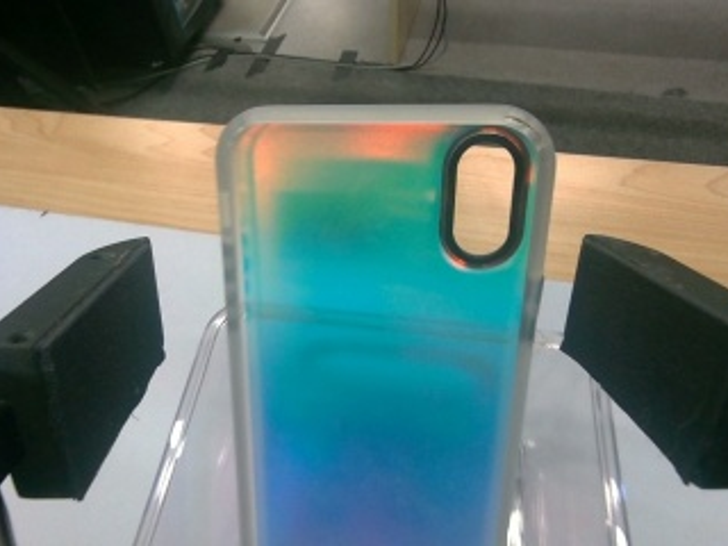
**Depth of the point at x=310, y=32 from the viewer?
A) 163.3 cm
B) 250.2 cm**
A)

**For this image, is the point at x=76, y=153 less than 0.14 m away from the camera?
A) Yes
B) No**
B)

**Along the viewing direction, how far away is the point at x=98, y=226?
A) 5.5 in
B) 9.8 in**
B)

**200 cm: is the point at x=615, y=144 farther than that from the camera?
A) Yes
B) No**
B)

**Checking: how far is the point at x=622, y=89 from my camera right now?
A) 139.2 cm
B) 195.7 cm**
A)

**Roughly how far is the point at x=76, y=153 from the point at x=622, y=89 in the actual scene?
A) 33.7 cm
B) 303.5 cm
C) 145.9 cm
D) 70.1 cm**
C)

